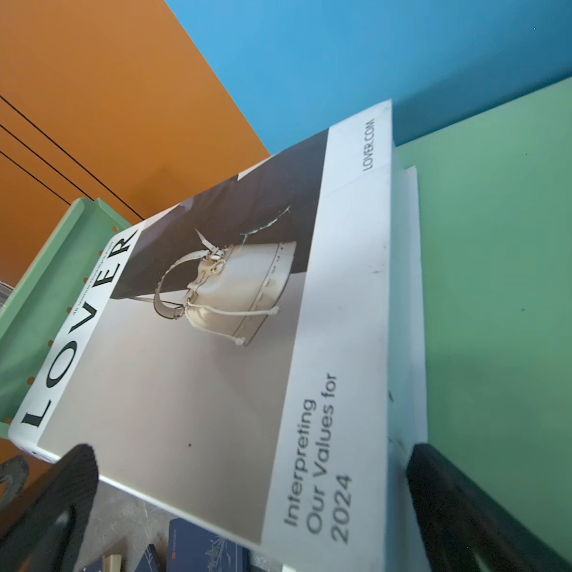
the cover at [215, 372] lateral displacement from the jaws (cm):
1.2 left
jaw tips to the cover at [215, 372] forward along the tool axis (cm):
3.5
